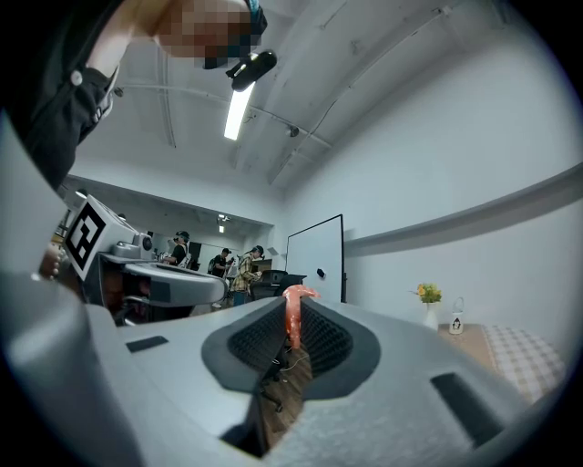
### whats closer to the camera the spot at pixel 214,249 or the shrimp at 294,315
The shrimp at 294,315.

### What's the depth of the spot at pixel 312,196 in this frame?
7.2 ft.

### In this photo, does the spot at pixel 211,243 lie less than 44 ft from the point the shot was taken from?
Yes.

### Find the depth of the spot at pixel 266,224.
10.3 ft.

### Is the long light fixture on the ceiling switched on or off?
Switched on

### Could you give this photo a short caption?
Gripper holding an orange-pink object in a busy white workspace

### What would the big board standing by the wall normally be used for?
Writing and drawing with markers

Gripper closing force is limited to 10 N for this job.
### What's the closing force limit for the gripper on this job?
10 N

